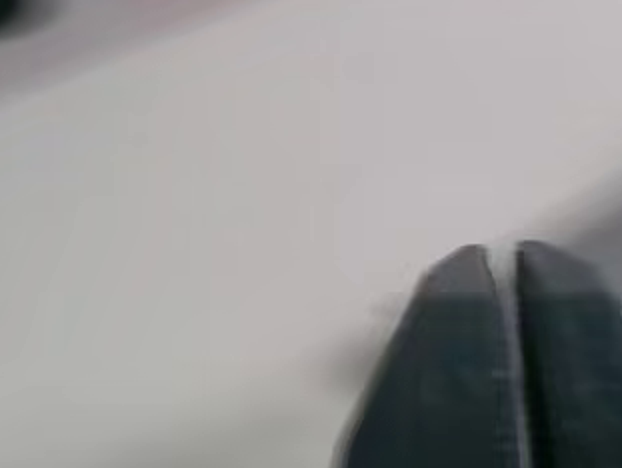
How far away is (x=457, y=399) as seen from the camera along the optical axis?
0.07 metres

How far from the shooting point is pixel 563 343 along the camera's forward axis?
0.07 m

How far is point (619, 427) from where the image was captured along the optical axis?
62mm

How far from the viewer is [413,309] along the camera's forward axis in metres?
0.08

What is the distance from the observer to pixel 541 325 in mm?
73

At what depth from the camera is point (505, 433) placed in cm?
6.2

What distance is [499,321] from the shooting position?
0.246 ft

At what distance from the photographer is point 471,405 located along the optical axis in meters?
0.07

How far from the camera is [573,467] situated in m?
0.06
